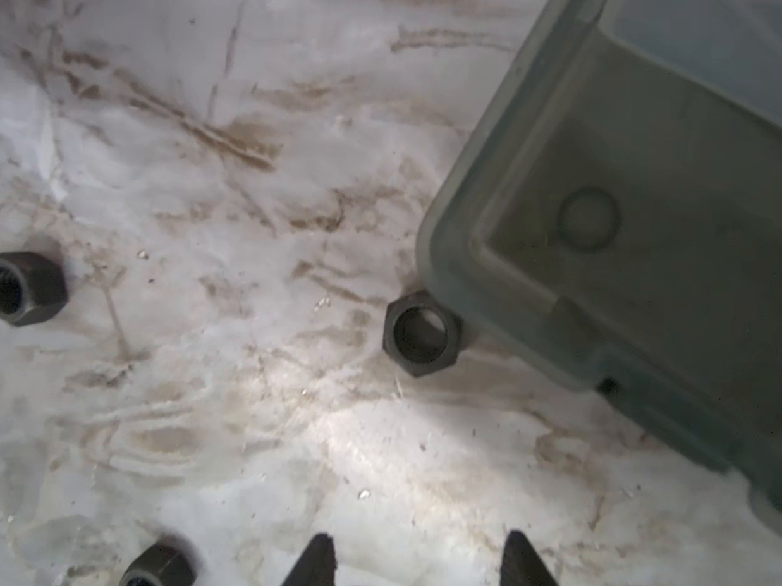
Looking at this photo directly, which side of the picture is the black nut located at <21, 278> on, left or right?
[A] right
[B] left
Answer: B
If a box is put right beside the black nut located at <21, 278> on its left-hand side in the picture, is it horizontally closer to the dark nut located at <160, 576> than the black nut located at <21, 278> is?
[A] no
[B] yes
Answer: A
